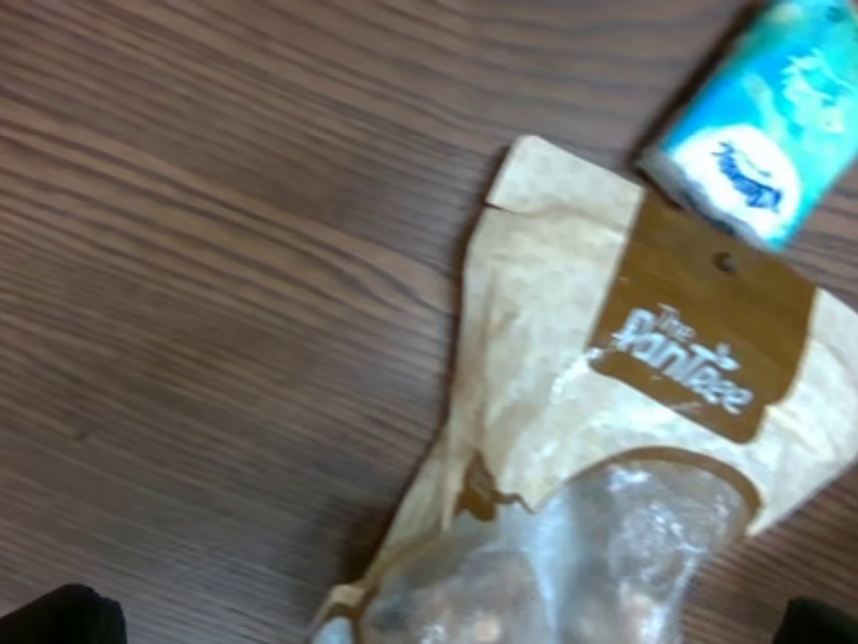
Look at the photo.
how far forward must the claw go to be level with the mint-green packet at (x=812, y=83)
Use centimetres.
15.9 centimeters
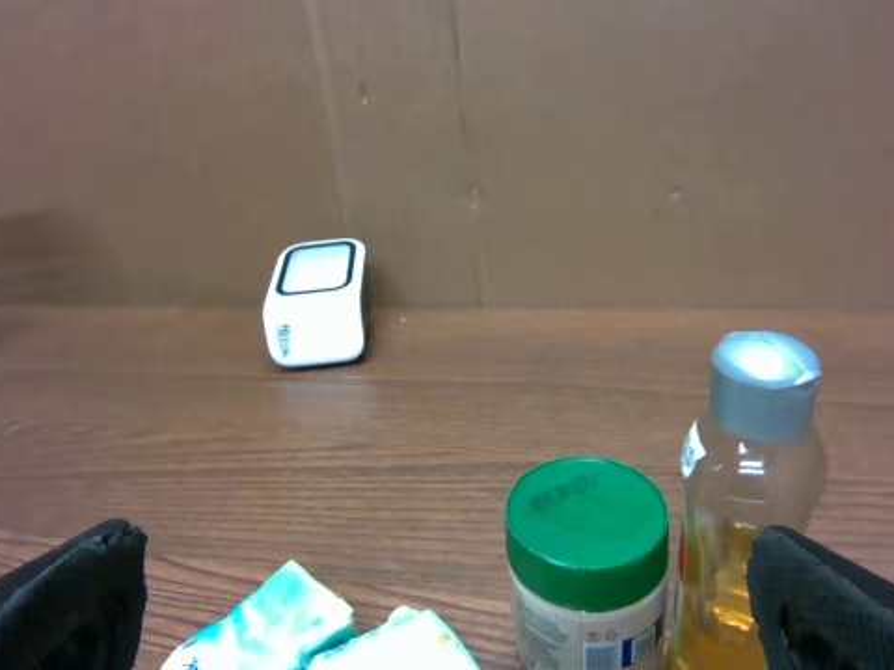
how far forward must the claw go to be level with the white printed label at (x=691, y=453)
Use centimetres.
10.0 centimeters
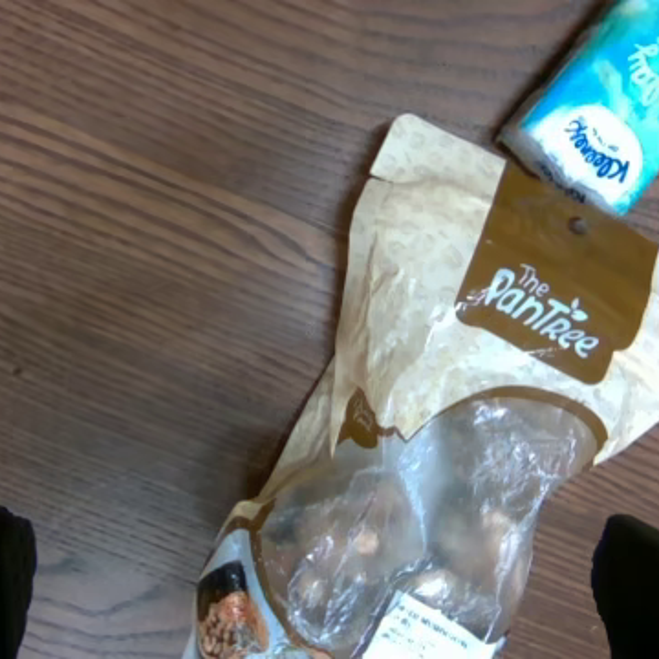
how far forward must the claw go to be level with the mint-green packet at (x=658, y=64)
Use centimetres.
15.6 centimeters
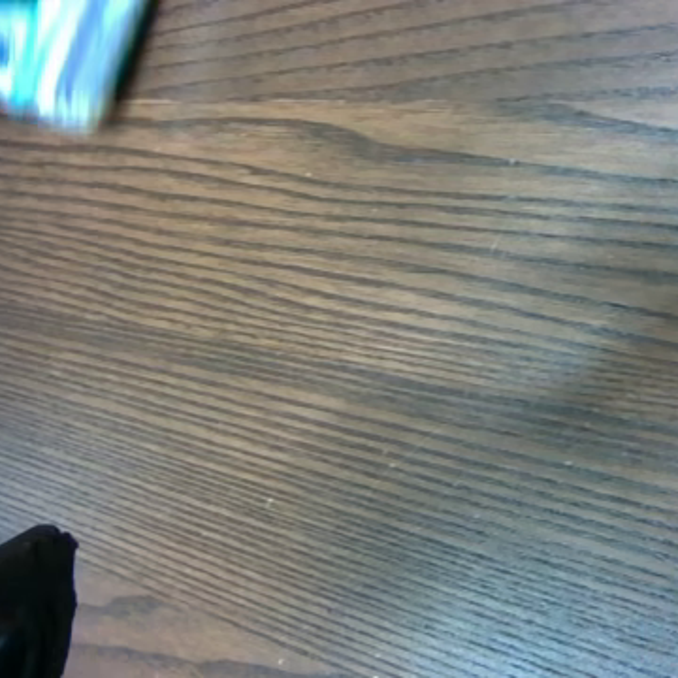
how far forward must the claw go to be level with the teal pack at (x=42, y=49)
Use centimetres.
13.1 centimeters
